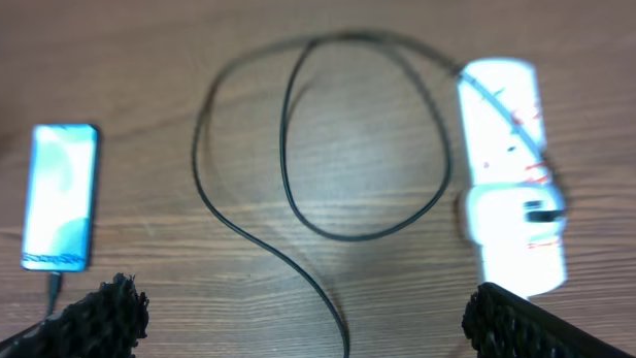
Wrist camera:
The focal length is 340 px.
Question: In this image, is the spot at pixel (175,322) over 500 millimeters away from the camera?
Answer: Nope.

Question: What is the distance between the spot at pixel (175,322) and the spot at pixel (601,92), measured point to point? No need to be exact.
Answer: 471 millimeters.

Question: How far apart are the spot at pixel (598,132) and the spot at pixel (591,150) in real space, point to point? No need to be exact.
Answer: 18 millimeters.

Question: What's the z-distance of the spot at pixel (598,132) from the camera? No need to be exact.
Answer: 310 millimeters.

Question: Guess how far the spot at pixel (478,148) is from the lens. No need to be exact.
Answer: 296 millimeters.

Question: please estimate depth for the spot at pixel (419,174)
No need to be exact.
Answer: 325 millimeters.

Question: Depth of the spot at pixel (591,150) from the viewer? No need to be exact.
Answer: 310 millimeters.

